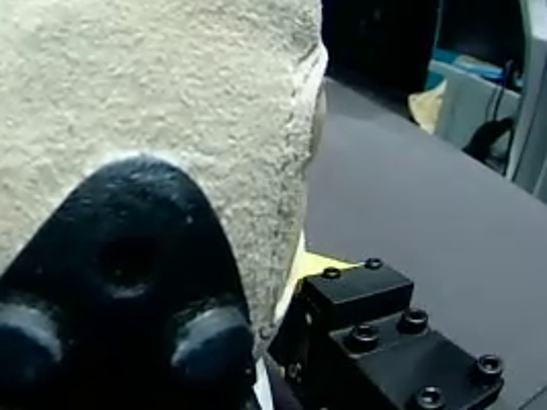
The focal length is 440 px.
If you measured from the camera, would the point at 224,337 or the point at 404,244 be closer?
Answer:
The point at 224,337, it seems.
closer one? the point at 201,64 / the point at 363,306
Answer:
The point at 201,64 is closer to the camera.
what depth is the point at 246,222 at
Answer:
Maybe 6.5 cm.
How far would I have to move to get from the point at 183,66 to the point at 54,201 in a straight line?
Answer:
About 2.6 cm apart.
Distance from the point at 363,306 to the point at 246,222?
Answer:
It comes to 3.4 cm.
From this vantage point, how far off is the point at 54,201?
Answer:
Close to 5.2 cm.
Range to the point at 183,66?
Answer:
Depth: 5.8 cm.
